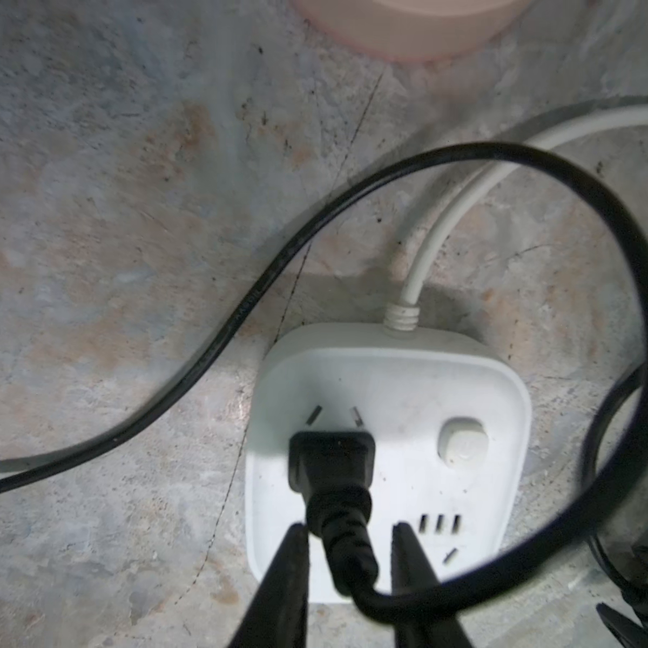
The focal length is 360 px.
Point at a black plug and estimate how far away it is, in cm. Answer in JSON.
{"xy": [331, 457], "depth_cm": 10.9}
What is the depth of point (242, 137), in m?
0.117
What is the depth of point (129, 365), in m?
0.134
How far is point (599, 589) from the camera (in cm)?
19.5
